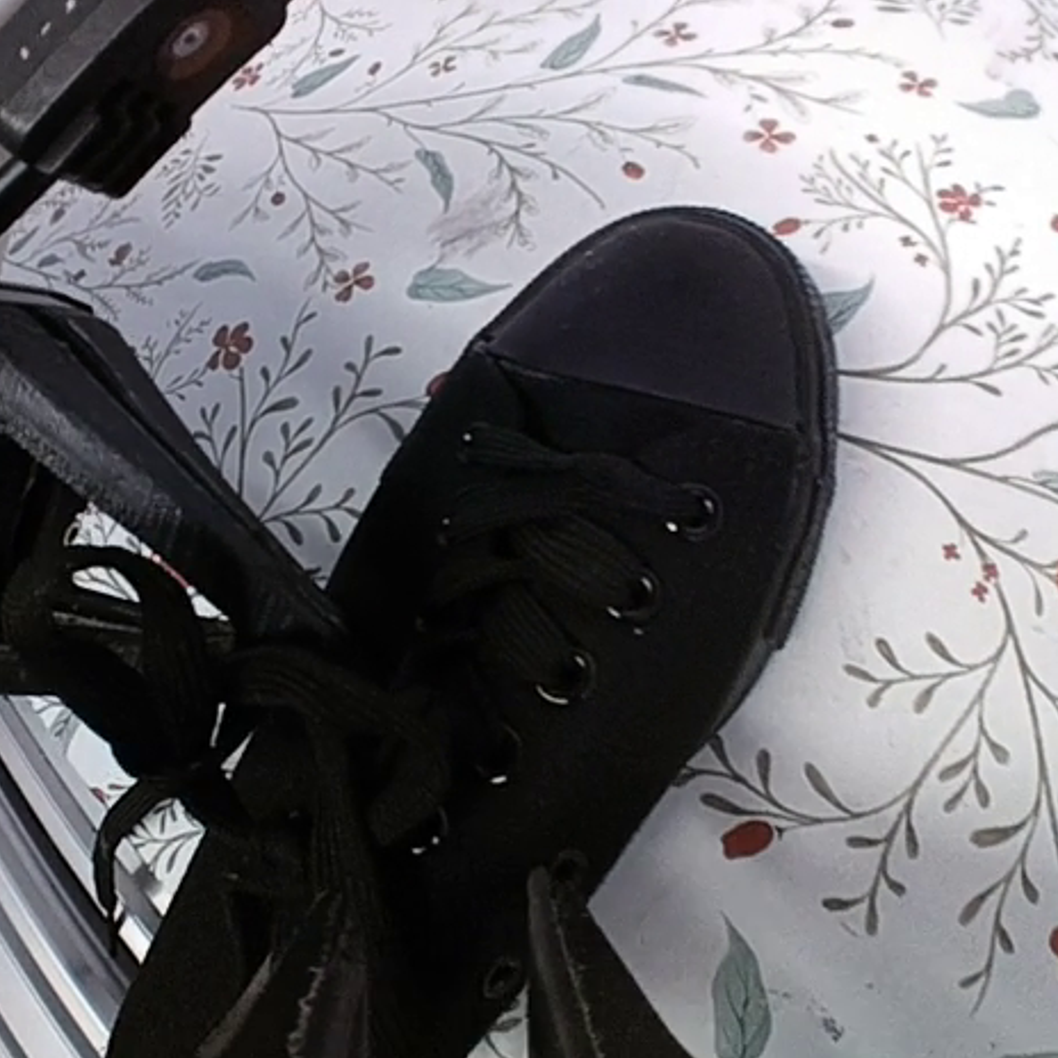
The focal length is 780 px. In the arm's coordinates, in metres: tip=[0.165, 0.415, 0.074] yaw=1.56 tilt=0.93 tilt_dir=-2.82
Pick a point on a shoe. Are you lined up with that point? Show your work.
Shoe: at (575, 568)
Where the gripper would land if lowered vertically: (566, 887)
Offset right in the image ≈ 0.017 m
Offset up in the image ≈ 0.051 m
Image right, in the arm's axes = (cos(yaw), sin(yaw)) = (cos(1.56), sin(1.56)) = (0.011, 1.000)
Image up, in the arm's axes = (-sin(yaw), cos(yaw)) = (-1.000, 0.011)
Move = offset right * image right + offset up * image up = 0.017 * (0.011, 1.000) + 0.051 * (-1.000, 0.011) = (-0.051, 0.018) m
Target = tip + move = (0.165, 0.415) + (-0.051, 0.018) = (0.114, 0.433) m
Distance to move = sqrt((-0.051)^2 + 0.018^2) = 0.054 m
Lined up (within 0.02 m)? 0.054 >= 0.02, so no
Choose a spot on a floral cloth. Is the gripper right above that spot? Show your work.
Floral cloth: at (899, 872)
Where the gripper would land if lowered vertically: (566, 887)
Offset right in the image ≈ 0.068 m
Offset up in the image ≈ -0.004 m
Image right, in the arm's axes = (cos(yaw), sin(yaw)) = (cos(1.56), sin(1.56)) = (0.011, 1.000)
Image up, in the arm's axes = (-sin(yaw), cos(yaw)) = (-1.000, 0.011)
Move = offset right * image right + offset up * image up = 0.068 * (0.011, 1.000) + (-0.004) * (-1.000, 0.011) = (0.005, 0.068) m
Target = tip + move = (0.165, 0.415) + (0.005, 0.068) = (0.170, 0.483) m
Distance to move = sqrt(0.005^2 + 0.068^2) = 0.068 m
Lined up (within 0.02 m)? 0.068 >= 0.02, so no
